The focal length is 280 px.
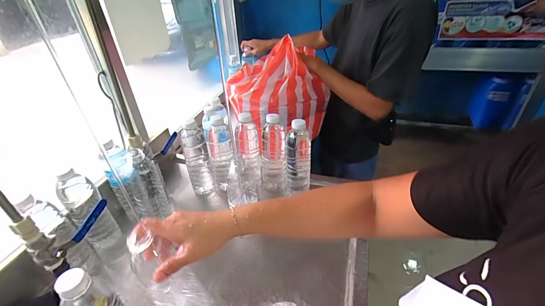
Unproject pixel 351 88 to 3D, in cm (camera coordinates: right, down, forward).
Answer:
(22.8, -18.6, 79.1)

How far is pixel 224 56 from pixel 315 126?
66.0 cm

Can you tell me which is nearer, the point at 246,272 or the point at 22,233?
the point at 22,233

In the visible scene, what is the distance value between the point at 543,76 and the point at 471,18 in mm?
420

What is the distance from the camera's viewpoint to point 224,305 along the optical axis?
0.50m

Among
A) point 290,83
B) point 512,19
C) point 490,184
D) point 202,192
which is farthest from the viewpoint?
point 512,19

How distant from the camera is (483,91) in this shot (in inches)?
82.54

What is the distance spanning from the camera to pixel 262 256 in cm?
58.8

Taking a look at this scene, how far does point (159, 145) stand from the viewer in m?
0.82

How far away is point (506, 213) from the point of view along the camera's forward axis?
23.3 centimetres

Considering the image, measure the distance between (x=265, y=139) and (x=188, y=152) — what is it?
0.20 meters

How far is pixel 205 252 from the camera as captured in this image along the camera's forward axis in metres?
0.36

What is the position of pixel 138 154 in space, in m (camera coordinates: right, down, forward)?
(-0.274, 0.004, 0.563)

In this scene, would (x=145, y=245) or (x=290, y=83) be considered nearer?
(x=145, y=245)

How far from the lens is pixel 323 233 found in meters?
0.41

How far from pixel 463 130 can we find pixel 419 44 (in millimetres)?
1901

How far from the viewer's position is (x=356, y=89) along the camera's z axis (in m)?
0.79

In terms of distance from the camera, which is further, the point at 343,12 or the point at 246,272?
the point at 343,12

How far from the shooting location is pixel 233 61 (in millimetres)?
1184

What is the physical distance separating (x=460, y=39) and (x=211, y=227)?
1.36 m

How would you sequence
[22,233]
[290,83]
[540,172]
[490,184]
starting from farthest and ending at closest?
[290,83] > [22,233] > [490,184] > [540,172]

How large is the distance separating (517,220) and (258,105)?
68.5cm

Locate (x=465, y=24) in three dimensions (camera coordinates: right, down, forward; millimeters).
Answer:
(824, -547, 1173)
